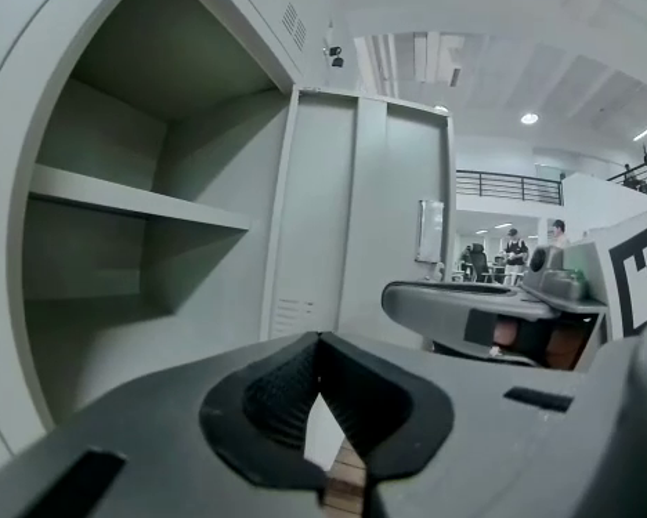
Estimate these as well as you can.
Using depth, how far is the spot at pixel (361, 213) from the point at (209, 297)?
The distance is about 28.6 cm.
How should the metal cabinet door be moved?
Swing it gently on its hinges, keeping the gripper clear of the edge.
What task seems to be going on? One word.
Unclear
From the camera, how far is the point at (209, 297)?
Its depth is about 33.4 cm.
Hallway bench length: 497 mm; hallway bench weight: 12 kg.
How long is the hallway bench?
497 mm
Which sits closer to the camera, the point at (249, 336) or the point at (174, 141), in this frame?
I'd say the point at (249, 336).
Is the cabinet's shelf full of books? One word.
No
